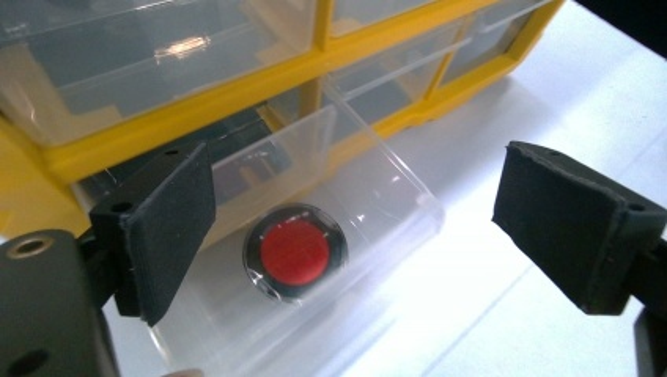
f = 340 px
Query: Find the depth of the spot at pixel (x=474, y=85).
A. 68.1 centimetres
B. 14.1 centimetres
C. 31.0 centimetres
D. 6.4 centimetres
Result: C
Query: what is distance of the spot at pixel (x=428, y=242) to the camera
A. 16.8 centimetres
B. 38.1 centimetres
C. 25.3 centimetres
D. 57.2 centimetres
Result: C
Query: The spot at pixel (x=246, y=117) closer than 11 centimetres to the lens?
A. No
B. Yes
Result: A
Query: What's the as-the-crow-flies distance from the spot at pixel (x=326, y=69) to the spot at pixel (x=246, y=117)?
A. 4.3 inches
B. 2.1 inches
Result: A
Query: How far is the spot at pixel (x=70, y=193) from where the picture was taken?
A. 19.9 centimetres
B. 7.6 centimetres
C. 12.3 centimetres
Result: C
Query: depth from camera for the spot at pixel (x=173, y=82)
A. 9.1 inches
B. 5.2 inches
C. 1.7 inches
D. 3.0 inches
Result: B
